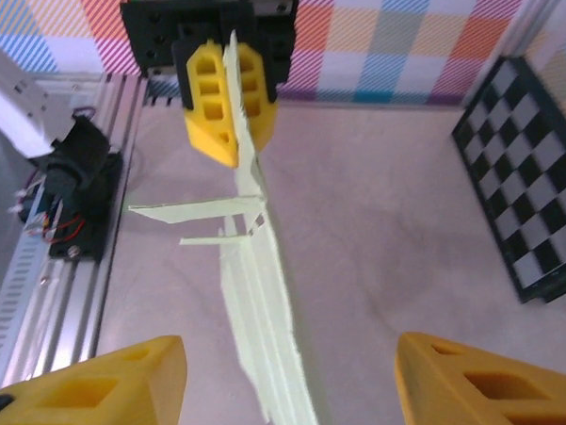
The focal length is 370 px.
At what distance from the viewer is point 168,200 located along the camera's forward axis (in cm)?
58.8

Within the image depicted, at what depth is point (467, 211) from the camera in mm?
631

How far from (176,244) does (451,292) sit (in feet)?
1.350

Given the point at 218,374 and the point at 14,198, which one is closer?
the point at 218,374

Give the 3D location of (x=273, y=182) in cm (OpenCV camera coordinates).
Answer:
(-1.6, -5.1, 62.6)

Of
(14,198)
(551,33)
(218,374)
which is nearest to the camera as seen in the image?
(218,374)

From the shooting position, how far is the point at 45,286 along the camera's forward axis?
491 mm

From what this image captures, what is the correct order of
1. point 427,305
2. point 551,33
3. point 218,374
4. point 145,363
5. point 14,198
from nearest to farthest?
1. point 145,363
2. point 218,374
3. point 427,305
4. point 14,198
5. point 551,33

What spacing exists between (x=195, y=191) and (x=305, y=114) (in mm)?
277

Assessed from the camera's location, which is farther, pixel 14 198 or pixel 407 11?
pixel 407 11

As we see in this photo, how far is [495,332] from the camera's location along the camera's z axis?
1.681ft

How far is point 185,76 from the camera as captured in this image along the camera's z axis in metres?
0.194

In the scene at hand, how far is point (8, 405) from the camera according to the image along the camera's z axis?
0.062m

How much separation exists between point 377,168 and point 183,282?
1.270 feet

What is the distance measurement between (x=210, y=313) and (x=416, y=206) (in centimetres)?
37.8

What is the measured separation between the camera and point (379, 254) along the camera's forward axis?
0.565 meters

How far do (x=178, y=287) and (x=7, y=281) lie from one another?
0.742 ft

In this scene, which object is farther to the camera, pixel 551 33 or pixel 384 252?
pixel 551 33

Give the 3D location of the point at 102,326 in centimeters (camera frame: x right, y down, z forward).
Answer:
(-23.1, 14.6, 47.0)

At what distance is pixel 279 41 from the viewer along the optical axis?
236 mm

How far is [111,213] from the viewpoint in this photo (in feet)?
1.849

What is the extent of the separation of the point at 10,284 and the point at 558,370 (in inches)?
29.29

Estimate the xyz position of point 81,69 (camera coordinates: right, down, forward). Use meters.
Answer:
(-0.399, -0.284, 0.732)
